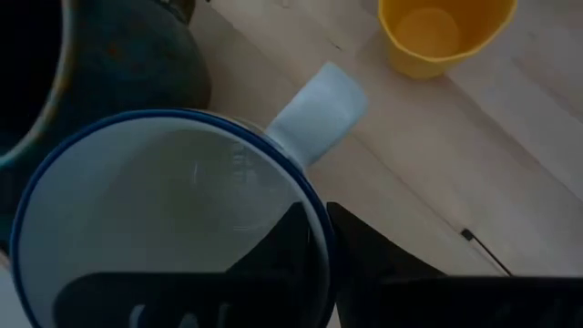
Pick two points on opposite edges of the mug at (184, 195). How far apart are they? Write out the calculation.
Real span ≈ 9.2 cm
Endpoints: (23, 195), (316, 195)
Span in pixels = 316 - 23 = 293 px
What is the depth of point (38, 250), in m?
0.098
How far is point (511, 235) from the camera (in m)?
0.277
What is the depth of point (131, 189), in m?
0.119
